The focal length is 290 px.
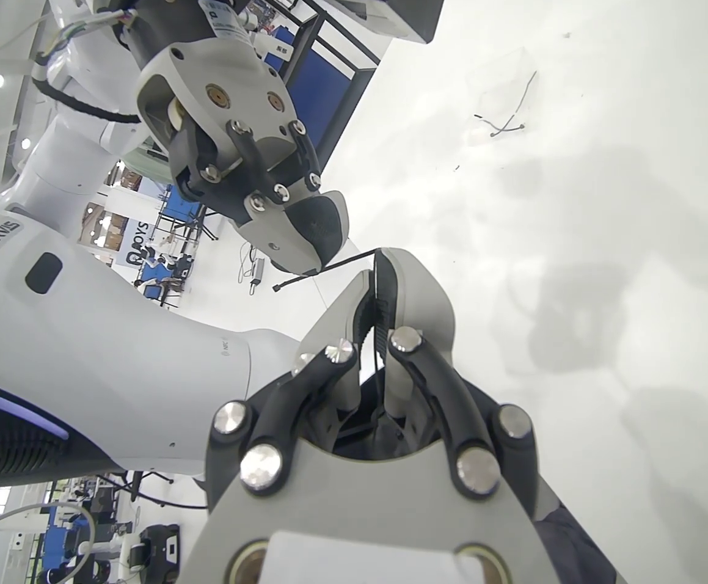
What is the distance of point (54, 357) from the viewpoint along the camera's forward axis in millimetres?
274

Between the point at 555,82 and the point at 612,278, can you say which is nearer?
the point at 612,278

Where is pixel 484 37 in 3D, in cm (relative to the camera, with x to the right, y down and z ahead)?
(21.5, -41.4, 42.8)

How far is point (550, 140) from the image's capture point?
312mm

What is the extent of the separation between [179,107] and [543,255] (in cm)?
32.7

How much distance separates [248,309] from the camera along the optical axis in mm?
2665

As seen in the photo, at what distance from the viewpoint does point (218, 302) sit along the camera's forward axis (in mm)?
3374

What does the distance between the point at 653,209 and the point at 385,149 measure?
1.464 feet

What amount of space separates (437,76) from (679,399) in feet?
1.87

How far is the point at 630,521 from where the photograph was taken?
199mm

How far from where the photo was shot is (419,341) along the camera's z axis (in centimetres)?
8.6

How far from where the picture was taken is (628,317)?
22.8 centimetres

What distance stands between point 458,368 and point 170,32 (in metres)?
0.36

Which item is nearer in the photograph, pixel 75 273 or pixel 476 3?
pixel 75 273

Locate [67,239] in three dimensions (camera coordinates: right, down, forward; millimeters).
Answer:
(-359, -65, 355)

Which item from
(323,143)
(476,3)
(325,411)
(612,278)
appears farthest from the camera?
(323,143)

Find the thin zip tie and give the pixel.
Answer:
[345, 261]

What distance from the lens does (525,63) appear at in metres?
0.36
